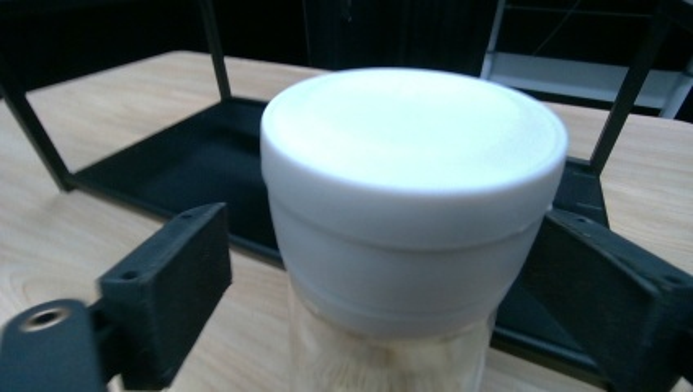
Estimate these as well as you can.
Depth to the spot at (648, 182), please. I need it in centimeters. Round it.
~31 centimeters.

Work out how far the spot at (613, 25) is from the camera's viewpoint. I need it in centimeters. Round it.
~129 centimeters.

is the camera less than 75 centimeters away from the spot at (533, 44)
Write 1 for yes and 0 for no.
0

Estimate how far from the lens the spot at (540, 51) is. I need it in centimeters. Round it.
~148 centimeters.

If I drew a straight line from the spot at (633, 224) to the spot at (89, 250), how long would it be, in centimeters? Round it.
~40 centimeters.

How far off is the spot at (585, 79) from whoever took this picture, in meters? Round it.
~1.42 meters.

